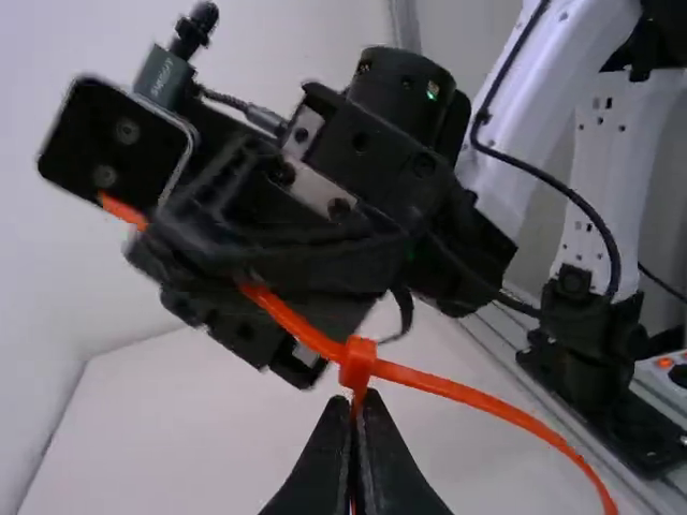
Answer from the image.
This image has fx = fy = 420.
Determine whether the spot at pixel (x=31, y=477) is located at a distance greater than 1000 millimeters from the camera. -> no
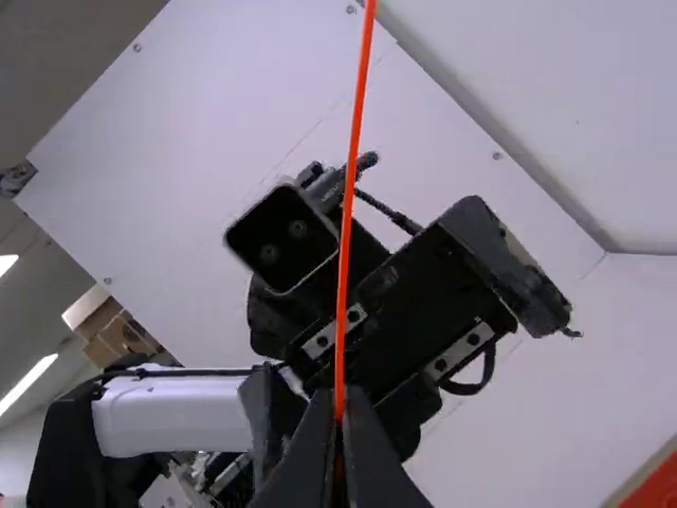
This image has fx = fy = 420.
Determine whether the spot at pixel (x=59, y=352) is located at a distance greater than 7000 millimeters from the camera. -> no
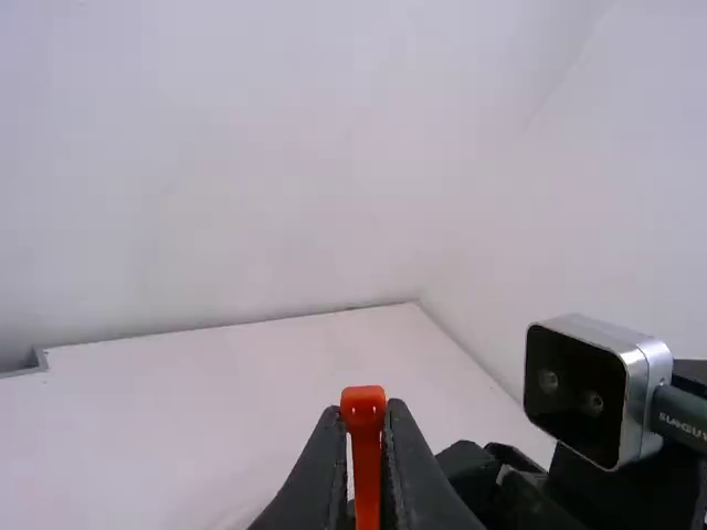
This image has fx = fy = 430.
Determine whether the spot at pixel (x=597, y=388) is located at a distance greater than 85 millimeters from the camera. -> yes
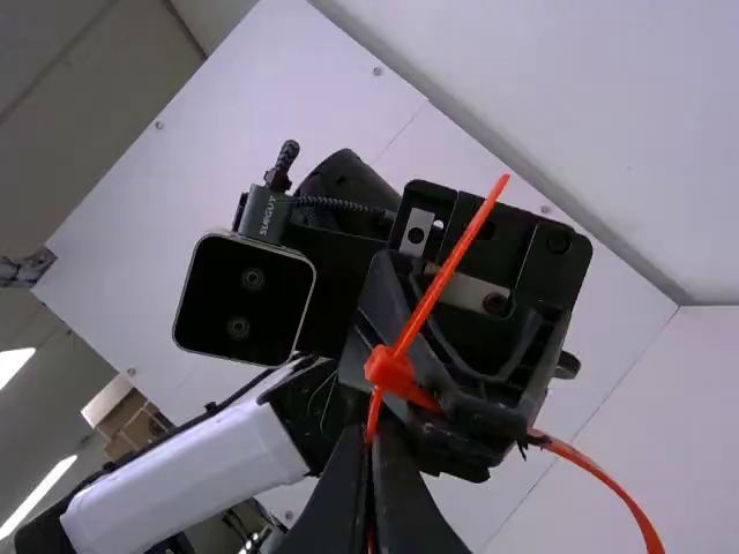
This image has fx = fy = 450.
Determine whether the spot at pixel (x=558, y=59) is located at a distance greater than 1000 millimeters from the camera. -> no
